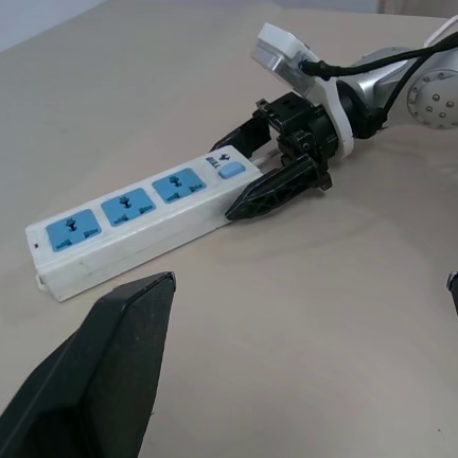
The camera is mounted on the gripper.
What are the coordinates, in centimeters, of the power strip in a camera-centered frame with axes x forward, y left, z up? (28.4, 11.6, 1.2)
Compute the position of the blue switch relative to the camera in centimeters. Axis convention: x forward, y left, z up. (32.6, 3.2, 6.7)
